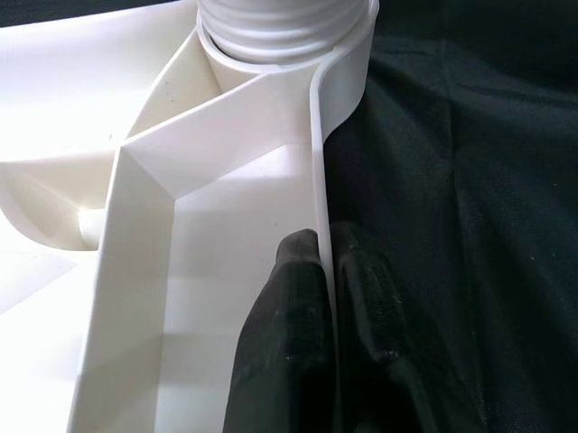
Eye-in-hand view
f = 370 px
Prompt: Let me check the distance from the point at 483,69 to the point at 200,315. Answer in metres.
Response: I'd say 0.132 m.

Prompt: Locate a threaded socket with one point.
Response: 281,27

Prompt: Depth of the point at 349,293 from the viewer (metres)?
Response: It's roughly 0.066 m from the lens.

